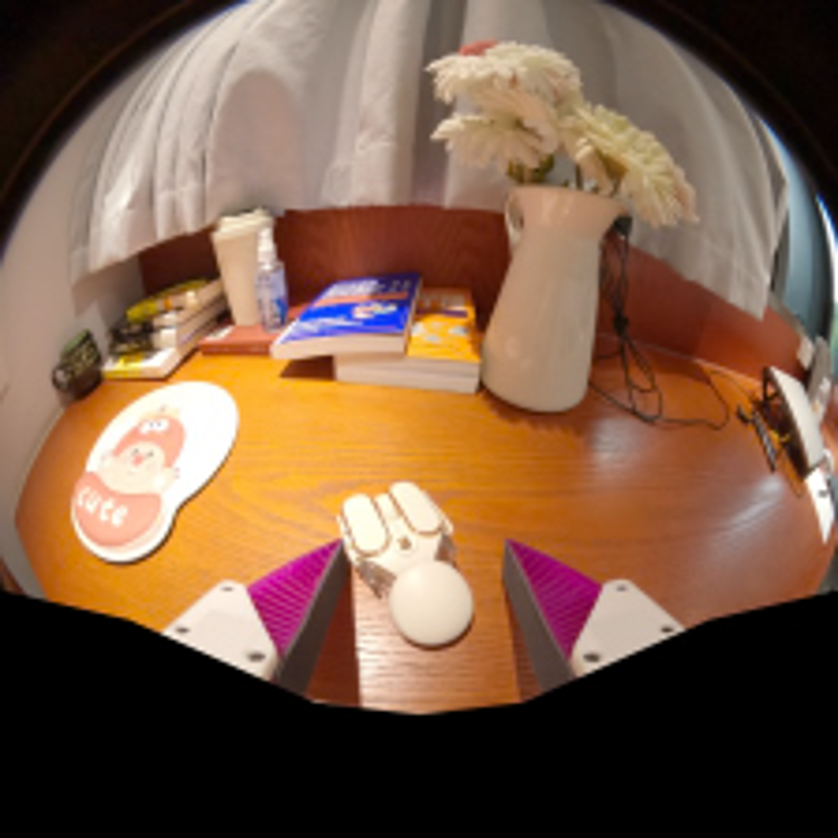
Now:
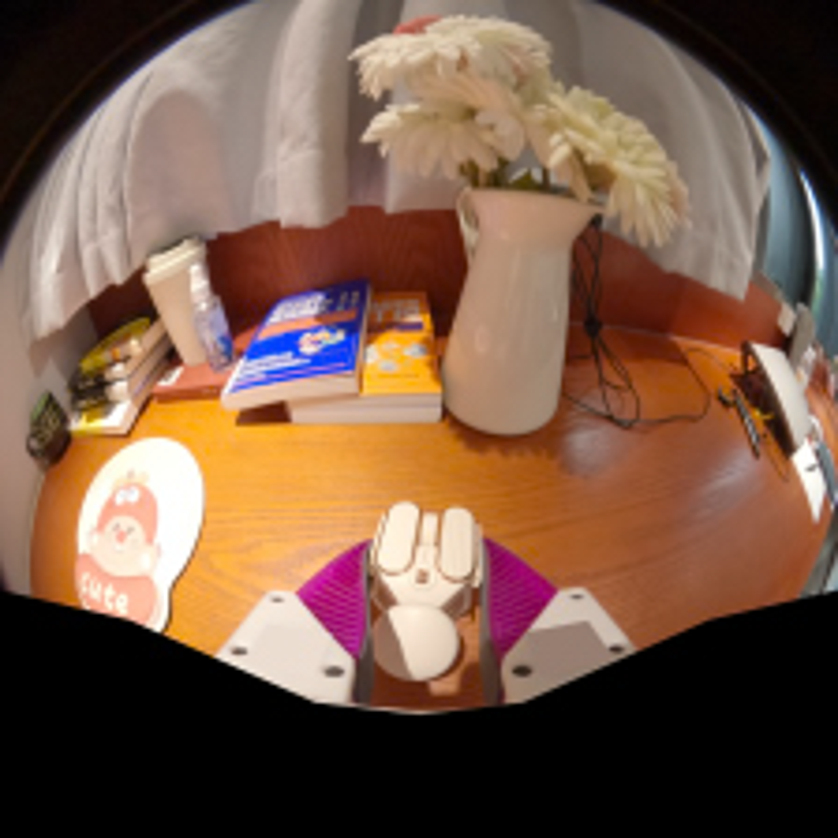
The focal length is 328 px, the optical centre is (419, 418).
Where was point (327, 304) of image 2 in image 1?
[379, 288]
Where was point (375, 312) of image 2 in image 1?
[424, 300]
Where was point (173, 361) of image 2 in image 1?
[225, 321]
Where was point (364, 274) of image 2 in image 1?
[416, 268]
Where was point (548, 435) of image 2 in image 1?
[575, 417]
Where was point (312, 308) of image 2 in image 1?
[366, 288]
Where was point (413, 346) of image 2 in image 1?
[456, 327]
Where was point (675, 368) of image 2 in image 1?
[698, 385]
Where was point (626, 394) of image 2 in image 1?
[650, 394]
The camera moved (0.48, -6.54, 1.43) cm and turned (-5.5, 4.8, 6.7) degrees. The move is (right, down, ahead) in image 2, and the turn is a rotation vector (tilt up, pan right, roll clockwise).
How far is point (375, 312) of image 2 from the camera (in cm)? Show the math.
In image 1: (424, 300)
Lens distortion: small
Corrected for the turn = (424, 300) rotated by (5.5, -4.8, -6.7) degrees = (380, 264)
Parallax in y = 264 − 312 = -48 px
Pixels from centre = 264 − 418 = -154 px
Depth = (focal length × move down − pixels from centre × move ahead) ÷ parallax = (328 × (-6.54) − (-154) × 1.43) ÷ (-48) = (-2145.12 − (-220.22)) ÷ (-48) = -1924.9 ÷ (-48) = 40.1 cm
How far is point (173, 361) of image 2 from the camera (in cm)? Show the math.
In image 1: (225, 321)
Lens distortion: too large to triangulate
Depth ≈ 37.0 cm
